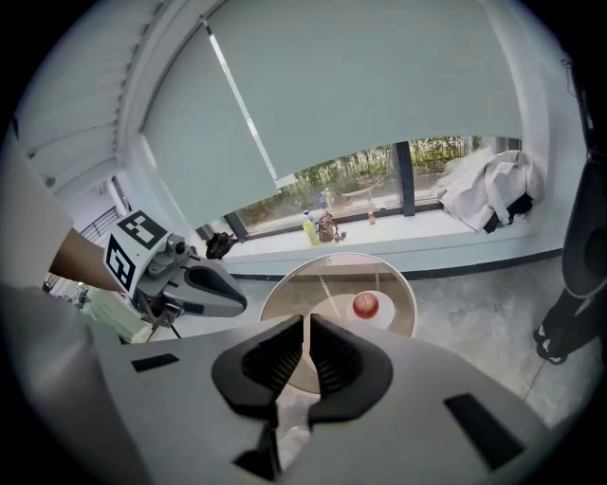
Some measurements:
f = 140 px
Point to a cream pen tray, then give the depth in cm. I can't spot any cream pen tray.
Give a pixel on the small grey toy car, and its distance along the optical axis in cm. I don't see any small grey toy car in this image.
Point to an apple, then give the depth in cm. x=366, y=303, 41.1 cm
